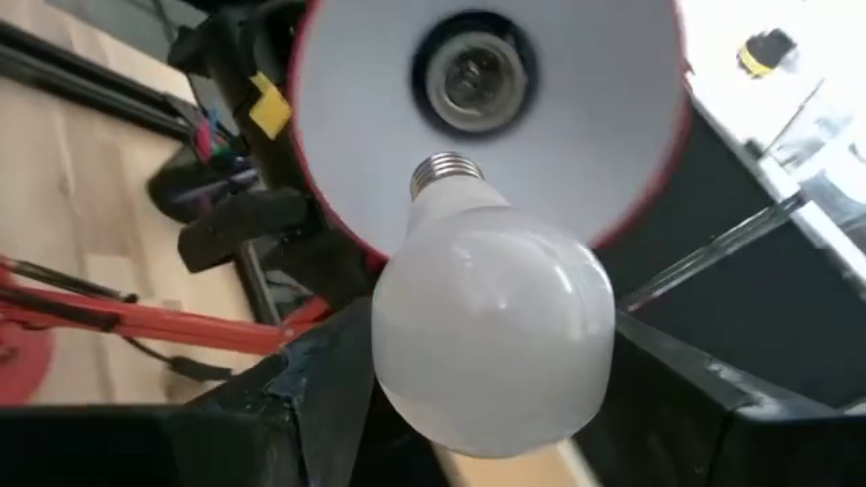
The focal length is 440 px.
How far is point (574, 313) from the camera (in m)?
0.088
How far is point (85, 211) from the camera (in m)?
0.463
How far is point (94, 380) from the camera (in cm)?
37.5
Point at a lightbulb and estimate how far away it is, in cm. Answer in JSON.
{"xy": [494, 296], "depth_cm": 8.9}
